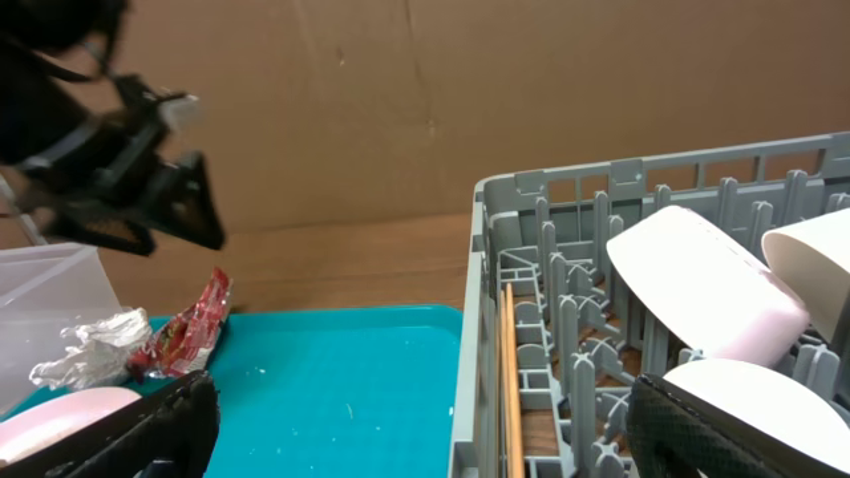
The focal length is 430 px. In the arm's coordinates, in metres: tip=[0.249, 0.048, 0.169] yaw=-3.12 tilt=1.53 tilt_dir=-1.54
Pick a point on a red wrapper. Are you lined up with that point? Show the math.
Red wrapper: pixel (173, 356)
Where the gripper would land if it went straight down: below the image
Error right in the image ≈ -0.272 m
Error up in the image ≈ 0.242 m
Image right, in the arm's axes = (cos(yaw), sin(yaw)) = (cos(-3.12), sin(-3.12)) = (-1.000, -0.022)
Image up, in the arm's axes = (-sin(yaw), cos(yaw)) = (0.022, -1.000)
Move = error right · image right + error up · image up = -0.272 · (-1.000, -0.022) + 0.242 · (0.022, -1.000) = (0.277, -0.236) m
New position = tip + move = (0.249, 0.048) + (0.277, -0.236) = (0.526, -0.188) m
Length of the move = √(0.277² + (-0.236)²) = 0.364 m
Lined up (within 0.02 m)? 0.364 ≥ 0.02, so no
